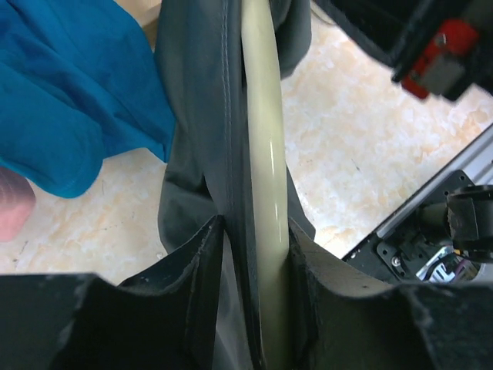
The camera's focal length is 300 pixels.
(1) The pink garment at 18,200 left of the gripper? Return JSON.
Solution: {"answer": true}
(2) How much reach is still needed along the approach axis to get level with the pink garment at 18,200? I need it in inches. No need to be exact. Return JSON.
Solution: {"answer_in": 2}
